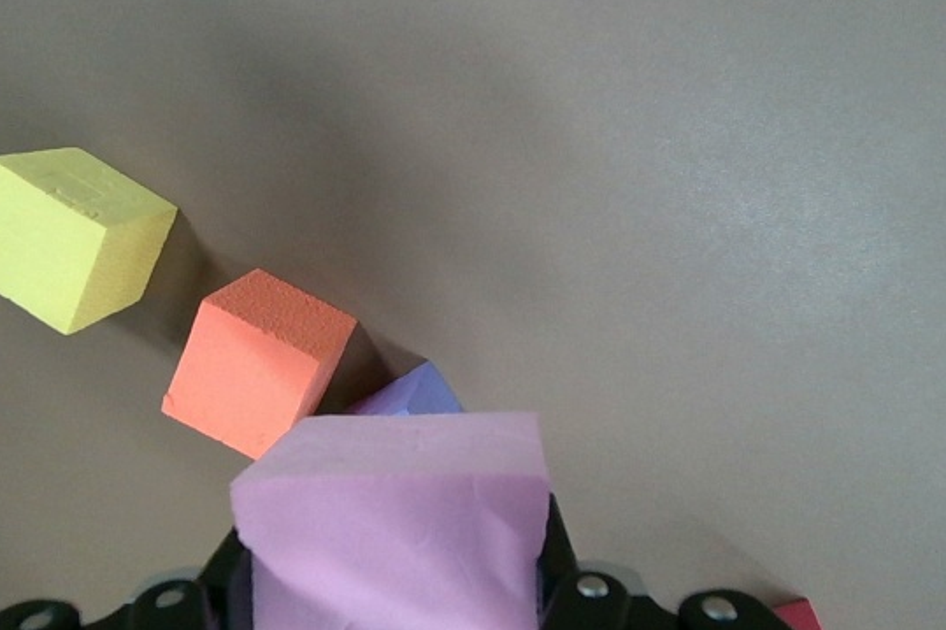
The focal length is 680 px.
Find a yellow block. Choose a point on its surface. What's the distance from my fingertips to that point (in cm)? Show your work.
Where the fingertips would meet: pixel (403, 522), depth ~ 16.4 cm
Yellow block: pixel (64, 236), depth ~ 29.8 cm
Ahead = object depth - fingertip depth = 29.8 - 16.4 = 13.4 cm
Right of the fingertips ~ -15.9 cm
Down from the fingertips ~ -7.7 cm
Distance = sqrt(ahead**2 + right**2 + down**2) = sqrt(13.4**2 + (-15.9)**2 + (-7.7)**2) = 22.2 cm
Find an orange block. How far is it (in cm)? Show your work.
Location: (257, 362)
Edges: (217, 439), (293, 287)
Apparent span = sqrt((293 - 217)**2 + (439 - 287)**2) = 170 px
Actual span ~ 8.0 cm
Depth = focal length * actual span / apparent span = 680 * 8.0 / 170 = 32.0 cm
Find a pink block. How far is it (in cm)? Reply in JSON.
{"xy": [394, 569], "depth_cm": 13.0}
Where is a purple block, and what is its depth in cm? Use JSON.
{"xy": [418, 393], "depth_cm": 31.6}
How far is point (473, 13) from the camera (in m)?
0.30
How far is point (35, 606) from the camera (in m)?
0.11
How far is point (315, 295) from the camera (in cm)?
35.0
